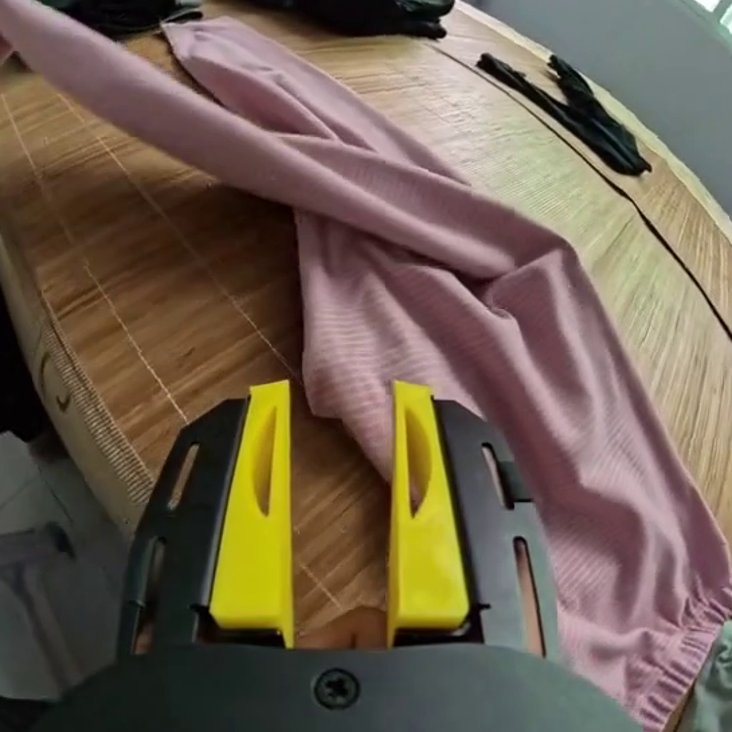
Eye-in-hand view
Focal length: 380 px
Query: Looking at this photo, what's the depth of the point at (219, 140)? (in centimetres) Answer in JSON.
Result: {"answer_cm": 21.4}
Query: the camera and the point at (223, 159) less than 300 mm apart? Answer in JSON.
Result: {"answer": true}
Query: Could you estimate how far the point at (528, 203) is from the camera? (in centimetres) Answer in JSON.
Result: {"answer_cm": 39.8}
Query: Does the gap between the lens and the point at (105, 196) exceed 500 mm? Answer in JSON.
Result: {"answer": false}
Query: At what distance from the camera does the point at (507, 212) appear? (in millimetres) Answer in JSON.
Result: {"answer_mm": 275}
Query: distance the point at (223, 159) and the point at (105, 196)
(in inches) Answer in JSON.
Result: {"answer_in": 4.6}
